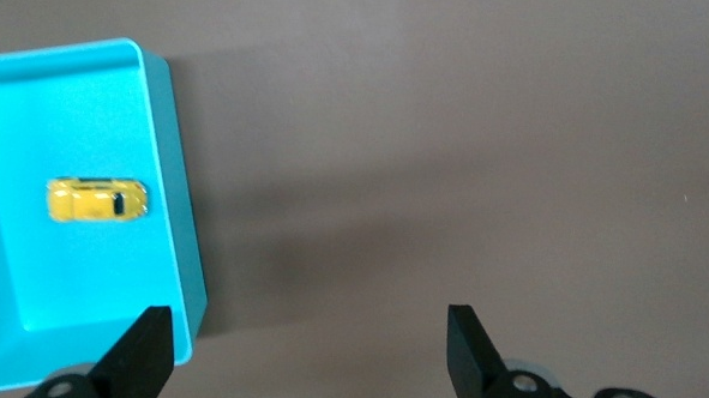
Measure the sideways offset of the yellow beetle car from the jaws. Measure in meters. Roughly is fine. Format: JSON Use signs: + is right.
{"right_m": -0.27}

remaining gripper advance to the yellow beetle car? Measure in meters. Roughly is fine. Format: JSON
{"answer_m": 0.32}

